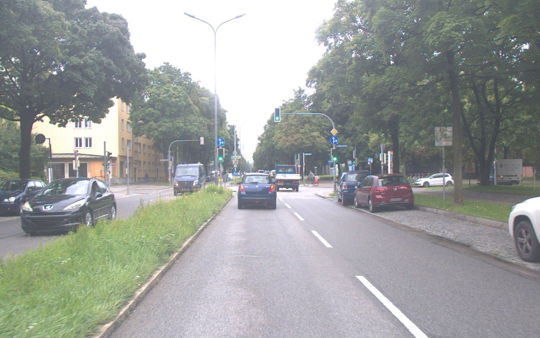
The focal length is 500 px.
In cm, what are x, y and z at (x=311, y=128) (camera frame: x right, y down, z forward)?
(583, -546, 7047)

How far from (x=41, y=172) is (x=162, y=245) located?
137 ft

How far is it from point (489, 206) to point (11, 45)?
20.1 m

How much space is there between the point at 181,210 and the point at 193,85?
66871mm

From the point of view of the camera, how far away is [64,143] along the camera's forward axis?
234ft

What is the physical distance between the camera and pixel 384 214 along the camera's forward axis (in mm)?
18832

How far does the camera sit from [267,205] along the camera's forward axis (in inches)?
836

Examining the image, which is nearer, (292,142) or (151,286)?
(151,286)

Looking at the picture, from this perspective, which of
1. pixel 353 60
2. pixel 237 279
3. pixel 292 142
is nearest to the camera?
pixel 237 279

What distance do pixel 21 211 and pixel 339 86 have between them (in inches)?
605

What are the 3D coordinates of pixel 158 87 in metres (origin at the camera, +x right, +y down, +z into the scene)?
(-15.41, -10.69, 69.36)

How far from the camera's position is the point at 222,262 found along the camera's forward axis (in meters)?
8.58

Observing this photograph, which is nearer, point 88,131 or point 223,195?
point 223,195

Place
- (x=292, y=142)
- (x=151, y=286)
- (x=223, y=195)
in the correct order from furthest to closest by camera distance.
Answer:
1. (x=292, y=142)
2. (x=223, y=195)
3. (x=151, y=286)

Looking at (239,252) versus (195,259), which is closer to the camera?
(195,259)

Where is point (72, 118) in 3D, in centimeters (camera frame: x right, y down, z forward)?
(-1116, -272, 2820)

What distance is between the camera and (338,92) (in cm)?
2440

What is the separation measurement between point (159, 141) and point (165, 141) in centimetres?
93

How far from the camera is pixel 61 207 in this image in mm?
13548

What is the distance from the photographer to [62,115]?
1102 inches

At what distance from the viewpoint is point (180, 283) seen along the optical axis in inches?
273

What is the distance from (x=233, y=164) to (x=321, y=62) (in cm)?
3887

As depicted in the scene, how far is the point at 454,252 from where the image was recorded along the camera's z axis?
33.2ft
